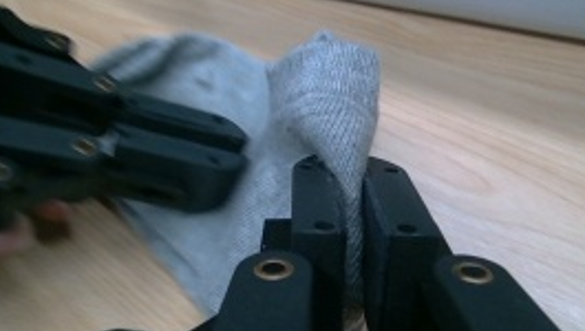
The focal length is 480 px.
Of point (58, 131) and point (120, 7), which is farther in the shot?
point (120, 7)

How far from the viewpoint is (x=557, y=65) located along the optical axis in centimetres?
16.9

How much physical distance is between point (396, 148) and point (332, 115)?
69mm

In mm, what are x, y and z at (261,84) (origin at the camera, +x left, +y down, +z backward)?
(12, -33, -198)

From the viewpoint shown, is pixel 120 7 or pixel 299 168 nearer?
pixel 299 168

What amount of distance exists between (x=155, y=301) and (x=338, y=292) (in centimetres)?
9.2

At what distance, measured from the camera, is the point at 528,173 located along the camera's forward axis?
0.14 metres

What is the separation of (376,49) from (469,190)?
7.9 cm

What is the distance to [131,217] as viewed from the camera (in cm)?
17.5

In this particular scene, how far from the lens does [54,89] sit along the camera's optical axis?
0.14 m

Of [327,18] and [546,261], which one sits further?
[327,18]

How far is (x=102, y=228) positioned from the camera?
0.18m

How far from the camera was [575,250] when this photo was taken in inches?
4.99

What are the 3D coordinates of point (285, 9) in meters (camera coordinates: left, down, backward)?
(0.003, -0.075, -0.235)

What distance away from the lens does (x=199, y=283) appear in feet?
0.48

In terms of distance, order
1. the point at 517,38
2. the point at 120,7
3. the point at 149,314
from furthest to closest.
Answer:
the point at 120,7 → the point at 517,38 → the point at 149,314

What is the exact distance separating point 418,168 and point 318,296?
90 mm

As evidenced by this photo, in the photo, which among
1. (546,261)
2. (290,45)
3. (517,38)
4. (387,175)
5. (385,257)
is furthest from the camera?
(290,45)

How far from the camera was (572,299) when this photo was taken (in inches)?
4.69

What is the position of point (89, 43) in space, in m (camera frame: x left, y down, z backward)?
(0.110, -0.066, -0.264)

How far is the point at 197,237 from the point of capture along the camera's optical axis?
0.515ft

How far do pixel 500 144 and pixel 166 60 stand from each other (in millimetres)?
133

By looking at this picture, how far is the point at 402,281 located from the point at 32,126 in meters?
0.11
